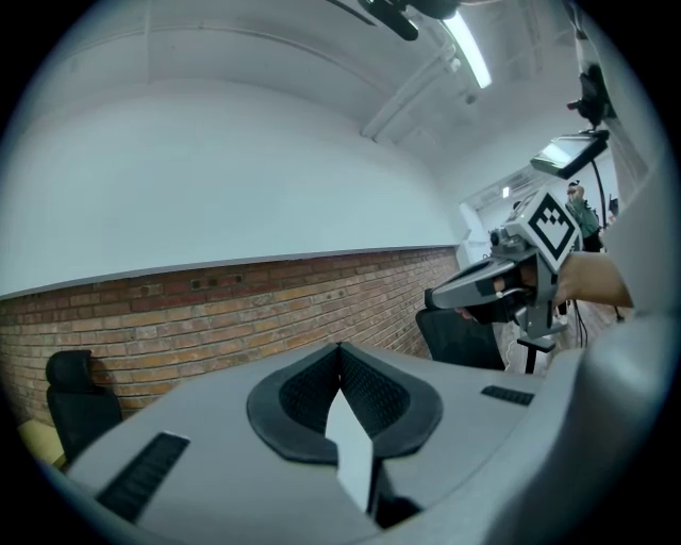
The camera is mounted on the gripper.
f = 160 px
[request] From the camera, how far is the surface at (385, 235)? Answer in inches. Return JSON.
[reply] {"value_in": 43.5}
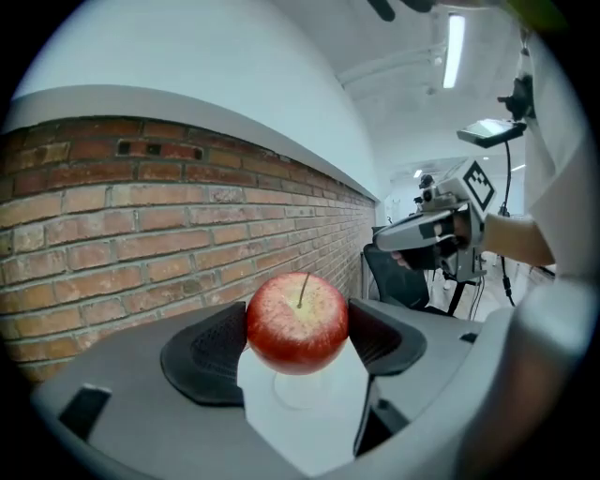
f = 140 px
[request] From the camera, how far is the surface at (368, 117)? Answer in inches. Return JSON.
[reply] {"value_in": 80.2}
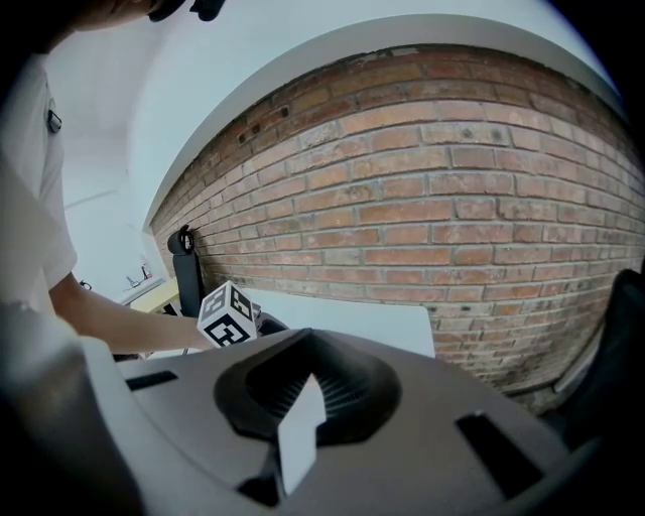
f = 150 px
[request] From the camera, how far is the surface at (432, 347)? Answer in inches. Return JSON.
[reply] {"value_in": 10.3}
